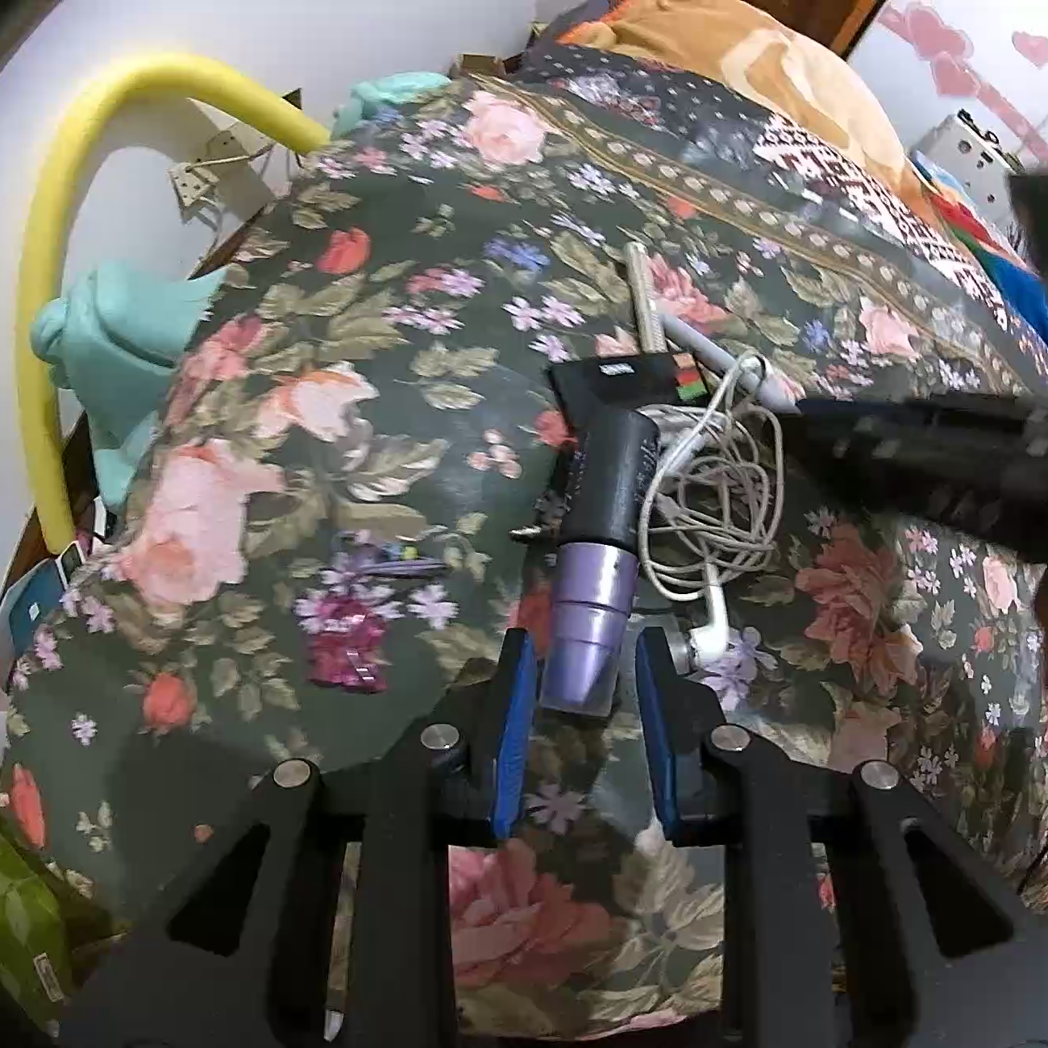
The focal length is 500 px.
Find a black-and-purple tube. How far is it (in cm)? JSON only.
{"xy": [594, 587], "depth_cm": 10.8}
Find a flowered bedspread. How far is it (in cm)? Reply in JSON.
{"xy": [361, 405], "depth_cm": 13.3}
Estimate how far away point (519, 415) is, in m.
0.154
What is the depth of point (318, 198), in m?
0.166
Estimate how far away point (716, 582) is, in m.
0.150
